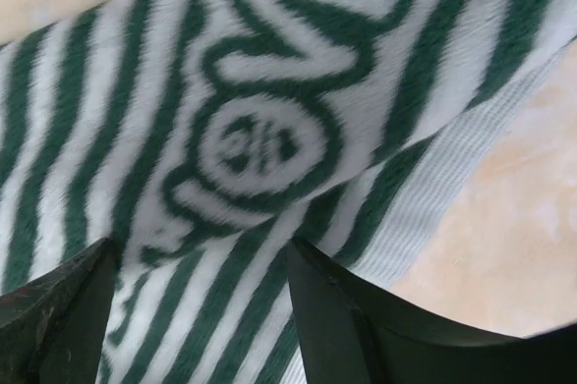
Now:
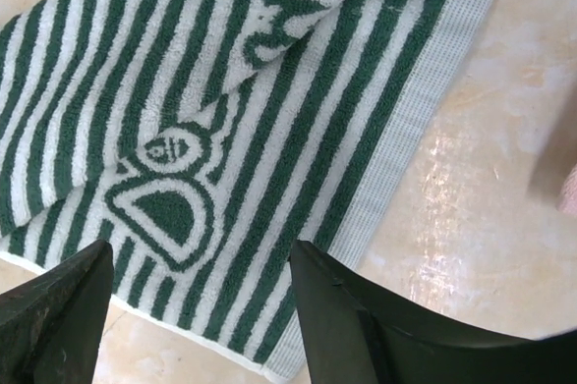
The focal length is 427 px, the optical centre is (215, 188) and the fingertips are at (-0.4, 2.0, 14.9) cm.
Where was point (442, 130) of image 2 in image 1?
[470, 206]
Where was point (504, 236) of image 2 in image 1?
[542, 325]
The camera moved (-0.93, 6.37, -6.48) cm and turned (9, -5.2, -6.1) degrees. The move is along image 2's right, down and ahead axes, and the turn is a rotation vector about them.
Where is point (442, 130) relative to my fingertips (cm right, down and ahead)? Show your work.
In image 1: (470, 206)
Lens distortion: small
Without the rotation = (470, 206) rotated by (-9, 5.2, 6.1) degrees = (526, 309)
Disparity in y = 309 - 130 = 179 px
Pixels from centre = 309 - 188 = 121 px
Depth = (focal length * move down - pixels from centre * move ahead) / disparity = (427 * 6.37 - 121 * (-6.48)) / 179 = (2719.99 - (-784.08)) / 179 = 3504.07 / 179 = 19.6 cm
Right of the camera = (x - centre x) * depth / focal length = (442 - 215) * 19.6 / 427 = 10.4 cm
Down from the camera = (y - centre y) * depth / focal length = (130 - 188) * 19.6 / 427 = -2.7 cm
Offset = (right, down, depth) - fingertips = (10.4, -2.7, 19.6) - (-0.4, 2.0, 14.9) = (10.8, -4.7, 4.7) cm
Between the fingers? no
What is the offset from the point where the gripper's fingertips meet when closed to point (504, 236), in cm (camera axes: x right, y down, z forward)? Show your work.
In image 1: (542, 325)
Lens distortion: small
Without the rotation = (542, 325) rotated by (-9, 5.2, 6.1) degrees = (614, 462)
Disparity in y = 462 - 236 = 226 px
Pixels from centre = 462 - 188 = 274 px
Depth = (focal length * move down - pixels from centre * move ahead) / disparity = (427 * 6.37 - 274 * (-6.48)) / 226 = (2719.99 - (-1775.52)) / 226 = 4495.51 / 226 = 19.9 cm
Right of the camera ~ 13.7 cm
Down from the camera ~ 2.3 cm
Offset = (right, down, depth) - fingertips = (13.7, 2.3, 19.9) - (-0.4, 2.0, 14.9) = (14.1, 0.3, 5.0) cm
Between the fingers? no
